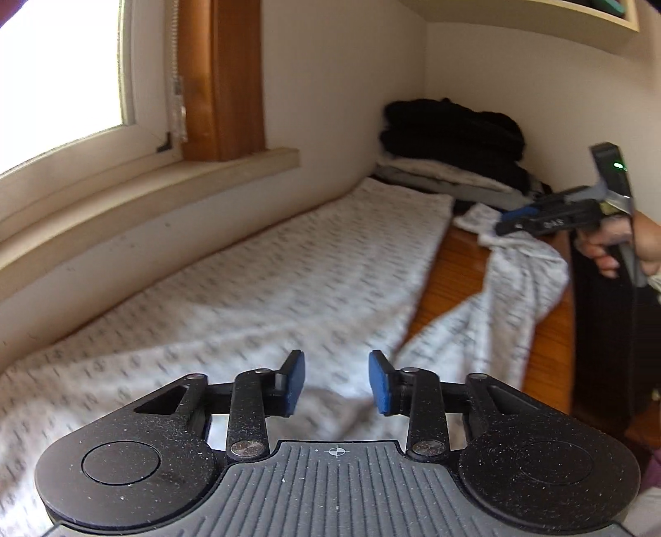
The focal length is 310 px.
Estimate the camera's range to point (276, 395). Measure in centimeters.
9.9 cm
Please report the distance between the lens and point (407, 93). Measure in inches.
25.3 in
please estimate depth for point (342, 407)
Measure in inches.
7.2 in
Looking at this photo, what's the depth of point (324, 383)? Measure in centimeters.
20.5 cm
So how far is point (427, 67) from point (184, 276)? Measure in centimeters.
81.1 cm
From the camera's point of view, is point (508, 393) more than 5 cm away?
yes
